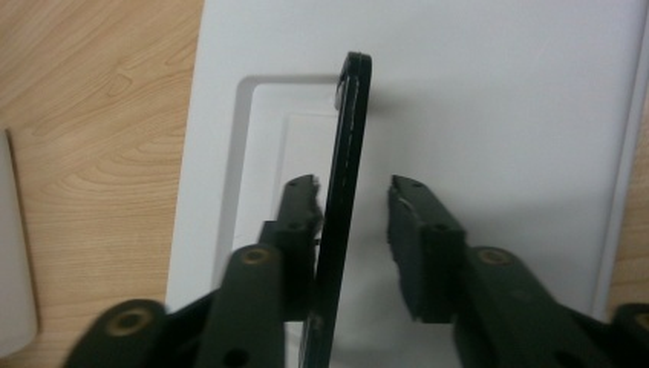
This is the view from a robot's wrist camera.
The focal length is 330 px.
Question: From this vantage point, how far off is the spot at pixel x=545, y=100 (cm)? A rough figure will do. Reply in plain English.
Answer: The range from the camera to the spot at pixel x=545, y=100 is 11 centimetres.

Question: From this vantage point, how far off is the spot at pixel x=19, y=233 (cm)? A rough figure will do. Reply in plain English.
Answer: The range from the camera to the spot at pixel x=19, y=233 is 30 centimetres.

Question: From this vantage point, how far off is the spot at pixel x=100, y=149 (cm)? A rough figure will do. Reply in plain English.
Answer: The range from the camera to the spot at pixel x=100, y=149 is 26 centimetres.

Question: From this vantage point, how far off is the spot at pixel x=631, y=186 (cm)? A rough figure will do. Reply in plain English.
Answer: The range from the camera to the spot at pixel x=631, y=186 is 11 centimetres.

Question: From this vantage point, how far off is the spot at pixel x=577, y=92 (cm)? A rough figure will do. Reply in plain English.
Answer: The range from the camera to the spot at pixel x=577, y=92 is 11 centimetres.

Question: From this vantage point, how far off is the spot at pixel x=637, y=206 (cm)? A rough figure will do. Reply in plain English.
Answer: The range from the camera to the spot at pixel x=637, y=206 is 11 centimetres.

